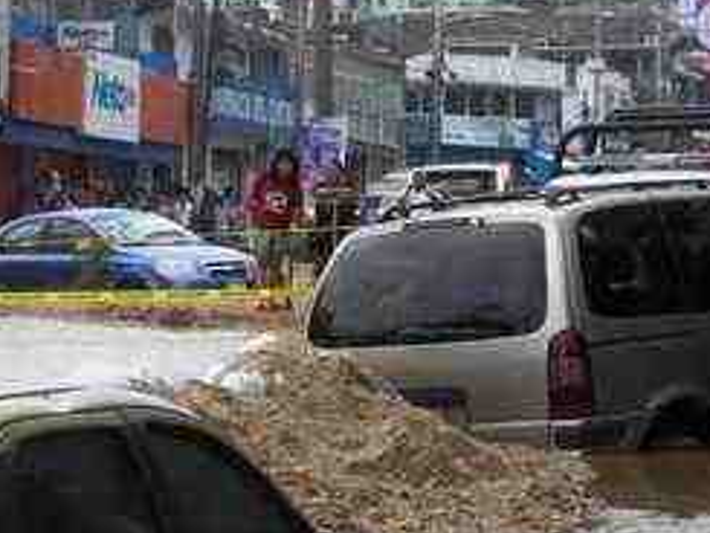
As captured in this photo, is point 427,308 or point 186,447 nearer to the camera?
point 186,447

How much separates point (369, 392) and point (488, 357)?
3.26ft

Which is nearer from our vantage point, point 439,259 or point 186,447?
point 186,447

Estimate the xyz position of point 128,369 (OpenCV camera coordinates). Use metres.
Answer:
(-1.55, 0.70, 18.32)

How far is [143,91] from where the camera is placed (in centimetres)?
6782

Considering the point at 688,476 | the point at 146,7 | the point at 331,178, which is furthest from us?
the point at 146,7

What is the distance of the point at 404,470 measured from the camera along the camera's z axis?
11726 mm

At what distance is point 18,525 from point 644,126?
14.3 metres

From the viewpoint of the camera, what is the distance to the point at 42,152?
210 ft

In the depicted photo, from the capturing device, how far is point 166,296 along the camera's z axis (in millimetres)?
29590

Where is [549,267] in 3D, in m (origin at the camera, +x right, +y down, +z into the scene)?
(0.96, 0.01, 13.33)

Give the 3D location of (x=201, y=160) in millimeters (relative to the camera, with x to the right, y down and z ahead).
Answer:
(-3935, -2708, 68727)

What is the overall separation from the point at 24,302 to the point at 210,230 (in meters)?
28.3

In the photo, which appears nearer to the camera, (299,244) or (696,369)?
(696,369)

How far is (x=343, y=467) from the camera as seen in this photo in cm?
1154

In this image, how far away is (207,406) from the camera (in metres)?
12.1

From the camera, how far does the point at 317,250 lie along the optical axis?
109 feet

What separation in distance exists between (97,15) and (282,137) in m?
10.1

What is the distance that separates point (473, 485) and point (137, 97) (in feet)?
184

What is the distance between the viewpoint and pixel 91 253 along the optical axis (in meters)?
34.3

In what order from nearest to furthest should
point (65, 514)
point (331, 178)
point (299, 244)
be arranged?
1. point (65, 514)
2. point (299, 244)
3. point (331, 178)

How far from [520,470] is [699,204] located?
2.43 metres

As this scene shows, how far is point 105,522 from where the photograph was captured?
20.7 ft
